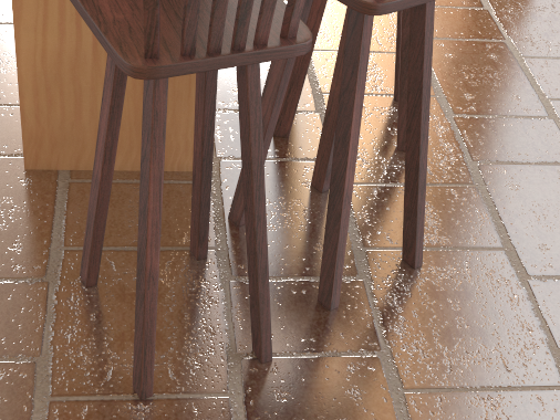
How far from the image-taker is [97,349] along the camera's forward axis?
7.65 feet

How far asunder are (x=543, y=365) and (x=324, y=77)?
141cm

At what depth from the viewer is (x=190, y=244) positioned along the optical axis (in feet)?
8.63

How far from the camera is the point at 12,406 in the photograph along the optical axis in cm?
218

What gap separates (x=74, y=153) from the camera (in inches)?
112

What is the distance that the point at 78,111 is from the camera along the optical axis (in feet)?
9.05

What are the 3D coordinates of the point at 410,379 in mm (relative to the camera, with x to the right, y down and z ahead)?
(312, 407, 2353)

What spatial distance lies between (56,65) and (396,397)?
4.14 ft

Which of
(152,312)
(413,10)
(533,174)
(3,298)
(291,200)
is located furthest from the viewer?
(533,174)

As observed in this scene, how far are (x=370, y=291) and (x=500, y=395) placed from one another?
1.45ft

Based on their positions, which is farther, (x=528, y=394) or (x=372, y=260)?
(x=372, y=260)

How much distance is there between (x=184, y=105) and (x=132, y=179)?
0.91ft

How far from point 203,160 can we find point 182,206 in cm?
47

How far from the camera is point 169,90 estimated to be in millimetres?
2747

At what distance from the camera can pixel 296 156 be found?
3048 millimetres

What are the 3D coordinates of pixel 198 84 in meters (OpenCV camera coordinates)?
(-0.18, -0.28, 2.21)

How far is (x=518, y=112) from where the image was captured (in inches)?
133

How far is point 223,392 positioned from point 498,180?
1241mm

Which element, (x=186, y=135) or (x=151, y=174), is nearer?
(x=151, y=174)

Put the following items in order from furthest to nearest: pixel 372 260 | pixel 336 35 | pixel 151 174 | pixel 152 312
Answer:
pixel 336 35, pixel 372 260, pixel 152 312, pixel 151 174

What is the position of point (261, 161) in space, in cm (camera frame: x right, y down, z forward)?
(-4, -10, 206)

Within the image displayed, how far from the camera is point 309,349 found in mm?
2399

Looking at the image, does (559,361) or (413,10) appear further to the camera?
(559,361)
